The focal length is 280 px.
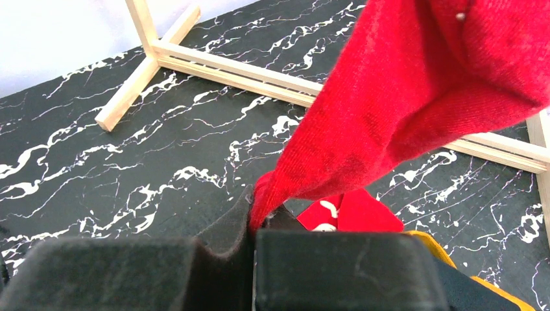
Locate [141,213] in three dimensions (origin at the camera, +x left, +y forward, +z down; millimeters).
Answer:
(159, 330, 65)

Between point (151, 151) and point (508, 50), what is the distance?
1.226 feet

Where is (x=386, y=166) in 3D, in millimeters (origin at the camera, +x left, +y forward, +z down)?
(-42, 106, 3)

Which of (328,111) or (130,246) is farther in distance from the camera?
(328,111)

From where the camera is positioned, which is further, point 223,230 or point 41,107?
point 41,107

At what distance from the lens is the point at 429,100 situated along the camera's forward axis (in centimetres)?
8.6

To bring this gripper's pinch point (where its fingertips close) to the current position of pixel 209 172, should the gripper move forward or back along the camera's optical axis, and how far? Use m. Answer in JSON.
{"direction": "forward", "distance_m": 0.212}

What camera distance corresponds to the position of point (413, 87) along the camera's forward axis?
8.2 cm

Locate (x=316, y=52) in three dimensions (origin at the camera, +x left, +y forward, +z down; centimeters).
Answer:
(-7.0, 48.3, -18.2)

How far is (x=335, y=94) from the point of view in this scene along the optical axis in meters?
0.076

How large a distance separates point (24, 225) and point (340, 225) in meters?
0.359

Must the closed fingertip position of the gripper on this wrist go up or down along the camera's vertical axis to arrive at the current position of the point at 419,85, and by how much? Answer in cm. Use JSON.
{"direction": "up", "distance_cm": 3.9}

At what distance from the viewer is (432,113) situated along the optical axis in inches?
3.46

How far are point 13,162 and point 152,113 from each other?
17.4 cm

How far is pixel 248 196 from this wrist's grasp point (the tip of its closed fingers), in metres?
0.027

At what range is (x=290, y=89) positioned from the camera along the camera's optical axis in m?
0.409

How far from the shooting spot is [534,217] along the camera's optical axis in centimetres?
36.6

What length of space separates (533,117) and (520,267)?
9.60 inches

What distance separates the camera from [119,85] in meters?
0.417

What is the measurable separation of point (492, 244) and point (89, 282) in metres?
0.438

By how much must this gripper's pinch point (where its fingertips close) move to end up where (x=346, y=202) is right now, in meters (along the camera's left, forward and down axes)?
(-0.095, 0.195, 0.036)

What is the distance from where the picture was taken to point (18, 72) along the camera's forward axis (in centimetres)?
41.1

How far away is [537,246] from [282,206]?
414 mm

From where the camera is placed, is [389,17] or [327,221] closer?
[389,17]

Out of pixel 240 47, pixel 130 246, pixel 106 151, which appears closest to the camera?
pixel 130 246

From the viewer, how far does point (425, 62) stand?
0.256 ft

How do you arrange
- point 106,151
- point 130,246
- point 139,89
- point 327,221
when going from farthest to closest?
point 139,89 → point 106,151 → point 327,221 → point 130,246
